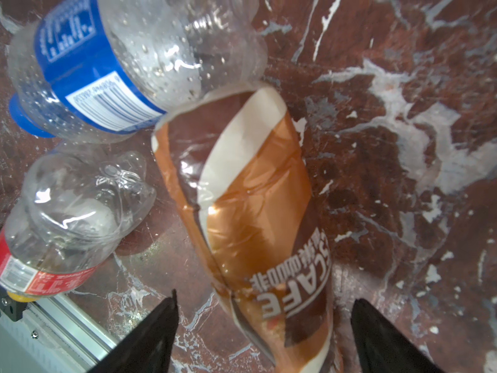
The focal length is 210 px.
what's the in-plane offset to the orange-brown coffee bottle near (x=255, y=210) from the tool tip's line
Report lengths in mm.
left by 1 millimetre; up by 51 millimetres
Along the viewing direction, how far away is the orange-brown coffee bottle near (x=255, y=210)? Report lengths in mm.
68 millimetres
